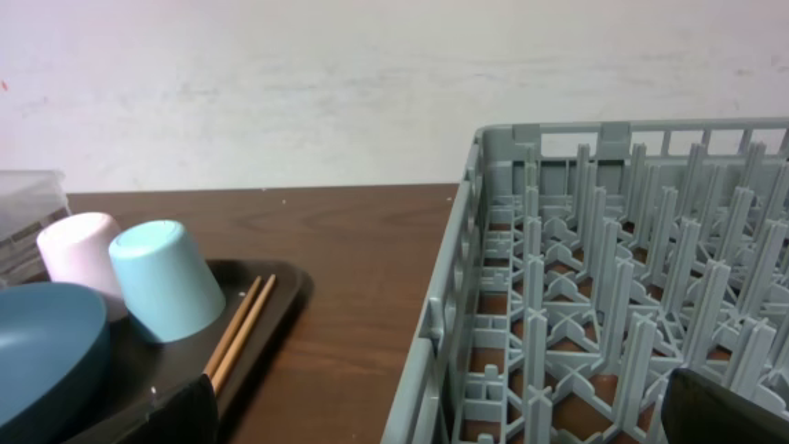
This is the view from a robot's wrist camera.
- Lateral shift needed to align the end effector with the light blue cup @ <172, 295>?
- left: 214 millimeters
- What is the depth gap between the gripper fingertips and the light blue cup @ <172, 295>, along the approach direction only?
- approx. 235 millimeters
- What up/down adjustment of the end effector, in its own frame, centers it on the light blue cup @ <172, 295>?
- down: 113 millimeters
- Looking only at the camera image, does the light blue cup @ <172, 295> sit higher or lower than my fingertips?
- higher
